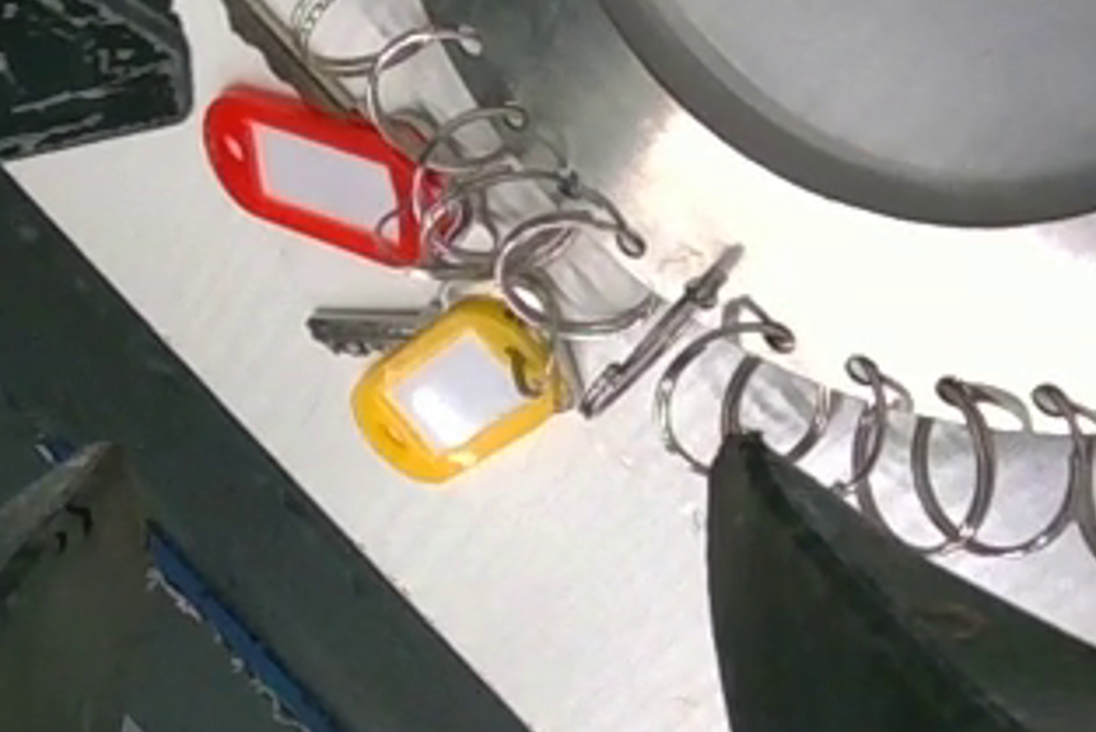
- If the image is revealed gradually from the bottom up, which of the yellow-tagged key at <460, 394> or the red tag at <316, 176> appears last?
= the red tag
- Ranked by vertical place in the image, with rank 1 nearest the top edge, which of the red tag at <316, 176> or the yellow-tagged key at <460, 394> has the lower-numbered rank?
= the red tag
